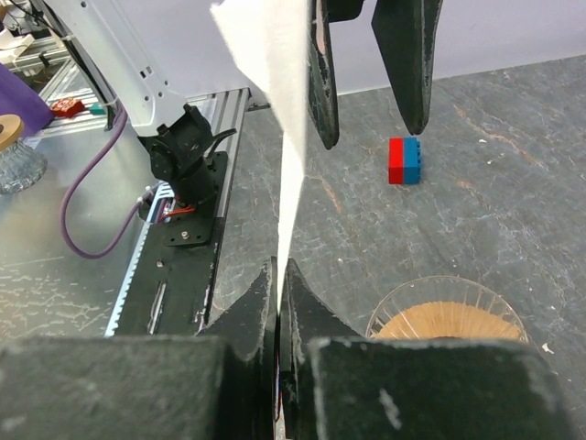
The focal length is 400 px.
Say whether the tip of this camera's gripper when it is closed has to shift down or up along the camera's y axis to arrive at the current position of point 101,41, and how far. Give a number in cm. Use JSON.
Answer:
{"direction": "up", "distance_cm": 20.5}

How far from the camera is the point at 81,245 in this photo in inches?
23.55

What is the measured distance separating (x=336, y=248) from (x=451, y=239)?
13.9 cm

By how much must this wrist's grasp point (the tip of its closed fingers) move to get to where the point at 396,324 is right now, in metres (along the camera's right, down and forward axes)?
(0.088, 0.067, 0.172)

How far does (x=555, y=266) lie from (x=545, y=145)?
8.10 inches

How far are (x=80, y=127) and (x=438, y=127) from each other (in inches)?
28.62

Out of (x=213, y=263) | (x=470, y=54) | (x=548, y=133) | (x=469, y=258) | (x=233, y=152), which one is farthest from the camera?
(x=470, y=54)

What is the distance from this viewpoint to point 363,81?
795 mm

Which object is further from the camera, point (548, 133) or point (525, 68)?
point (525, 68)

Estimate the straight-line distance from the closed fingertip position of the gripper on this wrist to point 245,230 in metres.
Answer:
0.411

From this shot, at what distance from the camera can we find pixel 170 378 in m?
0.032

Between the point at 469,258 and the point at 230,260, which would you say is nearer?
the point at 469,258

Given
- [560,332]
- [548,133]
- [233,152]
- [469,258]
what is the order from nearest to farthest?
[560,332] → [469,258] → [548,133] → [233,152]

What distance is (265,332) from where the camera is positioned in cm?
7.9

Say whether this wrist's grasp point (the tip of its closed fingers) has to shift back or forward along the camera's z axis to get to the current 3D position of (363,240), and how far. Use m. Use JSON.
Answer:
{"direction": "forward", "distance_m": 0.356}

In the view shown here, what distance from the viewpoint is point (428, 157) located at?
58.2 cm

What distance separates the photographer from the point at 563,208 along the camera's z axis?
48.0 centimetres

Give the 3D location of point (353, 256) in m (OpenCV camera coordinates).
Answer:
(0.075, 0.045, 0.493)

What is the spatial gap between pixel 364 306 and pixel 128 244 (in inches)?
14.04

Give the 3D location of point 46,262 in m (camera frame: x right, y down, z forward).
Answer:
(-0.375, 0.065, 0.589)

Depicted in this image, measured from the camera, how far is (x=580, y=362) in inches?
14.40

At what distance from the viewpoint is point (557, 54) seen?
700mm

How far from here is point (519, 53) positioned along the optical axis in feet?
2.467

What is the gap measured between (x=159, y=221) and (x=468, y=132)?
19.09 inches

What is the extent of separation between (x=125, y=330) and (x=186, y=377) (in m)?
0.502

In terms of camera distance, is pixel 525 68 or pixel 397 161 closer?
pixel 397 161

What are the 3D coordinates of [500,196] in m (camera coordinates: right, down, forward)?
(0.264, -0.030, 0.509)
